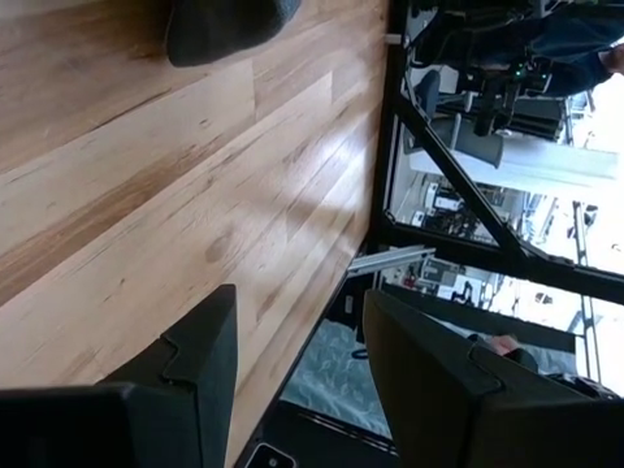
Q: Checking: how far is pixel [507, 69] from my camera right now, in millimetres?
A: 1656 mm
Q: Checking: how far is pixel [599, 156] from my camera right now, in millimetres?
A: 4171 mm
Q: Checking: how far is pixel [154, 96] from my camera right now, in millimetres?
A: 191 mm
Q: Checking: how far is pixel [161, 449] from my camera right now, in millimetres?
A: 45 mm
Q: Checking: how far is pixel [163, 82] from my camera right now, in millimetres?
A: 194 mm
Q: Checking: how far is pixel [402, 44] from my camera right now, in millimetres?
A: 546 mm
